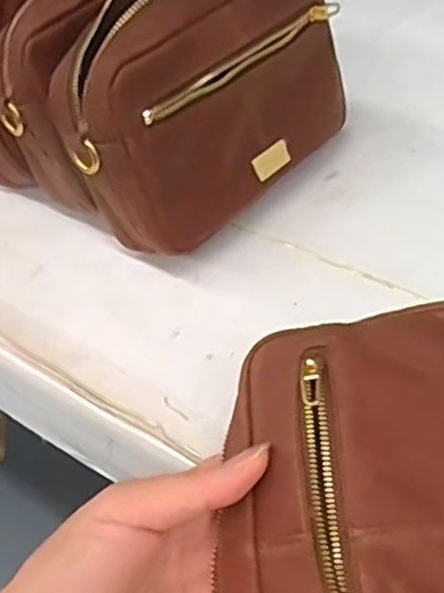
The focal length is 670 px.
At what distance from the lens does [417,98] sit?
0.528 meters

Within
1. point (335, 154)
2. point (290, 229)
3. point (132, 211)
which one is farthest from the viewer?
point (335, 154)

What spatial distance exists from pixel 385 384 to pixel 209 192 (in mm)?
184

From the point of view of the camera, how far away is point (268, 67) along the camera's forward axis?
1.321 ft

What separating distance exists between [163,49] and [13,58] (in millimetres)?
103

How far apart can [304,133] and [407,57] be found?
0.573ft

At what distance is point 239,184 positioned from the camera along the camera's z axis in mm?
421

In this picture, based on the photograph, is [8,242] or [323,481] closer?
[323,481]

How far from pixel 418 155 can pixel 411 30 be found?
0.173 m

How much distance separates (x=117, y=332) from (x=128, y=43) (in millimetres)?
157

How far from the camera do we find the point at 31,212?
481 millimetres

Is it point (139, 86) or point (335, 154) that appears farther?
point (335, 154)

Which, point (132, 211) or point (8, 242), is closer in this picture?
point (132, 211)

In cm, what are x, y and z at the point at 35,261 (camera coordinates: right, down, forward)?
(-12.0, -2.2, 43.5)

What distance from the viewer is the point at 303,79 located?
1.405 feet

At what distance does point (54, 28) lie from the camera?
0.401m

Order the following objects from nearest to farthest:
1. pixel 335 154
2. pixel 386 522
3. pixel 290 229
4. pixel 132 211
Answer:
pixel 386 522, pixel 132 211, pixel 290 229, pixel 335 154

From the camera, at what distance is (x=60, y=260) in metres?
0.438

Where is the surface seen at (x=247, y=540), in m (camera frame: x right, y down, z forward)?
(0.010, 0.095, 0.257)

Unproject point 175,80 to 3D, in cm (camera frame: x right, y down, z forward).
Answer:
(-2.5, -11.7, 37.1)

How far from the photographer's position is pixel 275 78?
16.10 inches

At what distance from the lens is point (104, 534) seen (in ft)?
0.806

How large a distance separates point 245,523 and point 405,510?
0.204 ft
